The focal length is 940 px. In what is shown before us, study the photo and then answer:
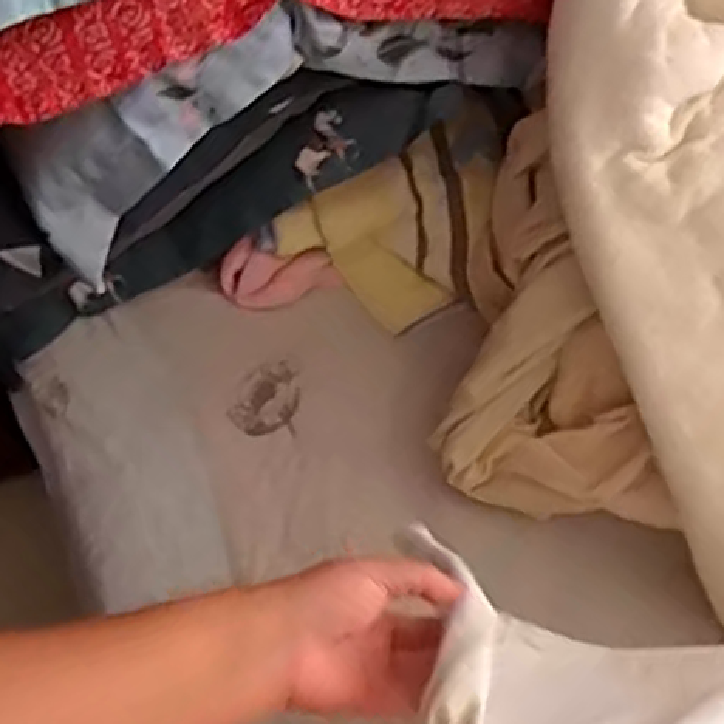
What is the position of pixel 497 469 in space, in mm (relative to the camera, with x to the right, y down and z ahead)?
(128, 102, 943)

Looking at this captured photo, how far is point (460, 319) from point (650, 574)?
0.312 meters

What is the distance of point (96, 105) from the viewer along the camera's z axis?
81.4 cm

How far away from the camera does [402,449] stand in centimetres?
100.8

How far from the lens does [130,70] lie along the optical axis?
0.782 metres

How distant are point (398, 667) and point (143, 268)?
612 millimetres

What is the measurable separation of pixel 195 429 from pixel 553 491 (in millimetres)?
372

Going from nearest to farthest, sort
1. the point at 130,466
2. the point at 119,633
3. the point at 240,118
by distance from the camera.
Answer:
the point at 119,633 → the point at 240,118 → the point at 130,466

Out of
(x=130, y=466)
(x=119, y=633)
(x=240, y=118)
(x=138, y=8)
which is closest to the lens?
(x=119, y=633)

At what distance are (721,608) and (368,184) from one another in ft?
1.723

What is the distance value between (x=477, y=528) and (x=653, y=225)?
0.352m

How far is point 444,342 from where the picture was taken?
3.451ft

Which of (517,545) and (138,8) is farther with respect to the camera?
(517,545)

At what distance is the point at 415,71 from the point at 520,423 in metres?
0.355

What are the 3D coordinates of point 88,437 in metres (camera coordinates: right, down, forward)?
(-0.297, 0.081, 1.008)

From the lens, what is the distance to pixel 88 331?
1034 mm

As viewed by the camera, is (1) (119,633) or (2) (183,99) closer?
(1) (119,633)

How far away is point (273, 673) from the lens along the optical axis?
1.522 feet

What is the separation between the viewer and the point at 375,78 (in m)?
0.895

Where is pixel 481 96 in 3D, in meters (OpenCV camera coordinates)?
(0.130, -0.292, 1.032)

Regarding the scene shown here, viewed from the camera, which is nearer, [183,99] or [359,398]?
[183,99]

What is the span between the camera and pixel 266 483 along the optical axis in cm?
100.6

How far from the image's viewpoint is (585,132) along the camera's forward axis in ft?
2.589
